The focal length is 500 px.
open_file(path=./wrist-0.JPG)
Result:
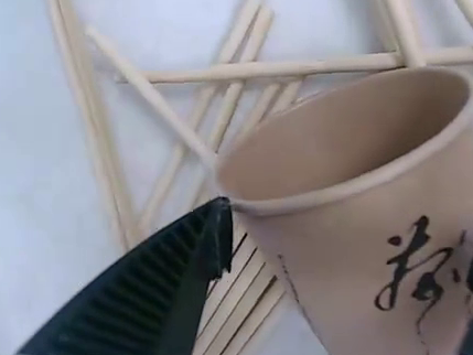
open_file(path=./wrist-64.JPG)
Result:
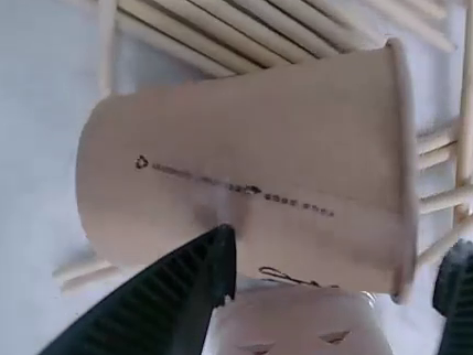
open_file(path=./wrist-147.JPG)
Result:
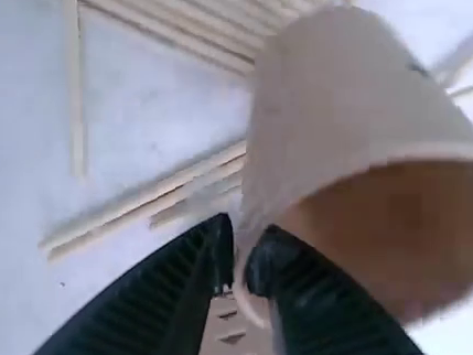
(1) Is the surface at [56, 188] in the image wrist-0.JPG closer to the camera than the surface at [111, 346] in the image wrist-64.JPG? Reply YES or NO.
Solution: NO
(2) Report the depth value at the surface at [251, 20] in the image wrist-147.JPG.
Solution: 0.213 m
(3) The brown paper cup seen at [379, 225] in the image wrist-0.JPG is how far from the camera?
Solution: 0.116 m
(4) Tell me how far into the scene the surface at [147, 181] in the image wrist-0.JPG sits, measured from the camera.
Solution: 0.218 m
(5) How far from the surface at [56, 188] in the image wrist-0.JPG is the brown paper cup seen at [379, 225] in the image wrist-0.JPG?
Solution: 0.162 m
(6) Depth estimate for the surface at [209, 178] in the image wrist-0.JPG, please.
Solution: 0.212 m
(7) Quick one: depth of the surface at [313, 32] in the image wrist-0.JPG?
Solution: 0.187 m
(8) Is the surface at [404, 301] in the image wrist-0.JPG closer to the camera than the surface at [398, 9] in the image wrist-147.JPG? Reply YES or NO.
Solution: YES
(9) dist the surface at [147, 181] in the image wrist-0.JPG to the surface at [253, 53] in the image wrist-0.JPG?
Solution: 0.073 m
